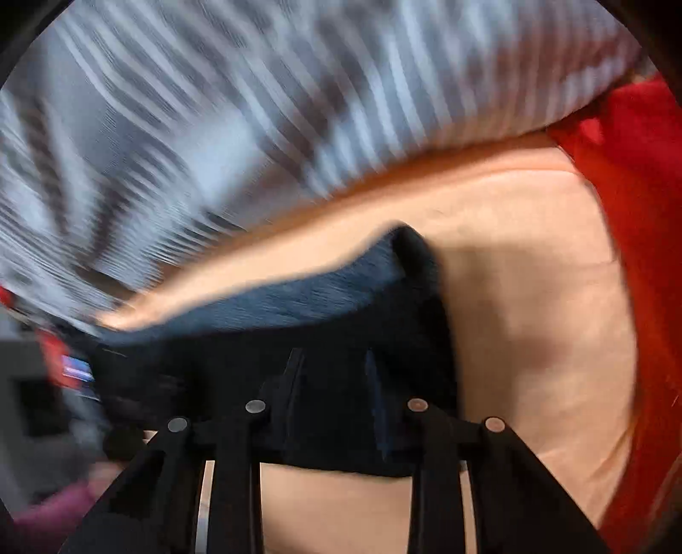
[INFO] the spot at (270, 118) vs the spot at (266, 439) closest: the spot at (266, 439)
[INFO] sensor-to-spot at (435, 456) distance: 2 inches
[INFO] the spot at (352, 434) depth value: 5 inches
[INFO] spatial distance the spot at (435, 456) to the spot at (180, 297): 12 inches
